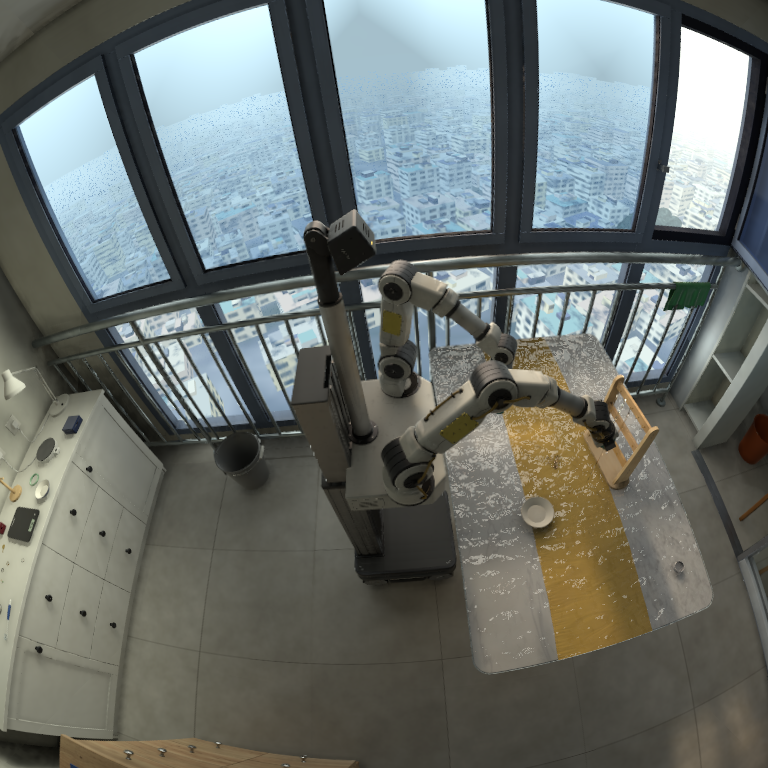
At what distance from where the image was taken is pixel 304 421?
35.77 inches

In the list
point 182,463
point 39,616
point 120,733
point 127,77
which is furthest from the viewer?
point 182,463

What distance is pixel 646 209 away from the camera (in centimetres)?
132.2

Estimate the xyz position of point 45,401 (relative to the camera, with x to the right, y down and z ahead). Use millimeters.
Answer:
(-1988, 103, 1676)

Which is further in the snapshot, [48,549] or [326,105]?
[48,549]

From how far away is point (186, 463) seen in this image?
2.333 meters

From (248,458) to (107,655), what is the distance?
147.6cm

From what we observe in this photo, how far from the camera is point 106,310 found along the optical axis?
1621 millimetres

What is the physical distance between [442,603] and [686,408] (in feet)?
6.552

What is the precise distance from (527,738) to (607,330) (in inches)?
77.58

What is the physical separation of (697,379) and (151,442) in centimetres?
361.3

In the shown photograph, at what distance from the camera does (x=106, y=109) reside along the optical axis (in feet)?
3.050

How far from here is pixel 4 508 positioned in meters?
1.226

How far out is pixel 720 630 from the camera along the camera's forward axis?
1166 mm

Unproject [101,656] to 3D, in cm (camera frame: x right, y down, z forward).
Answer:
(-142.4, 137.4, 124.7)

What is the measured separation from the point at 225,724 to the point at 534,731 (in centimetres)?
140.7

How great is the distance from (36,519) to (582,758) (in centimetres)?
262.6

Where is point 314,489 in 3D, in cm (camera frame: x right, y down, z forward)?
(-39.3, 59.7, 212.5)

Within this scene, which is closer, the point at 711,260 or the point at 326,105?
the point at 326,105

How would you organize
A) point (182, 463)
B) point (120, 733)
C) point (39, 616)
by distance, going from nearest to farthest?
point (39, 616), point (120, 733), point (182, 463)

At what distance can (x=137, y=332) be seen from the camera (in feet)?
5.296

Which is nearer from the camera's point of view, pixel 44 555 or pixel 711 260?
pixel 44 555

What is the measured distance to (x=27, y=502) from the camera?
125.1 cm
